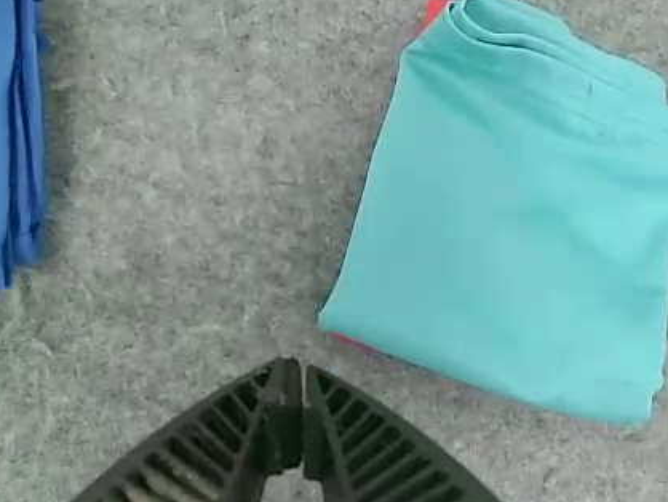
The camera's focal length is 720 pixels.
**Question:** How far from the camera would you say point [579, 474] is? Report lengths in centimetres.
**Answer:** 33.0

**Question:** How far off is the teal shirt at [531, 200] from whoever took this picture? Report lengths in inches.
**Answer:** 12.2

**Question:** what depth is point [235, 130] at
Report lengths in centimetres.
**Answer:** 31.7

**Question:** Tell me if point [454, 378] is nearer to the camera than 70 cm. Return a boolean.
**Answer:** True

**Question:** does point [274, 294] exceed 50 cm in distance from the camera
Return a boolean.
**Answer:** False

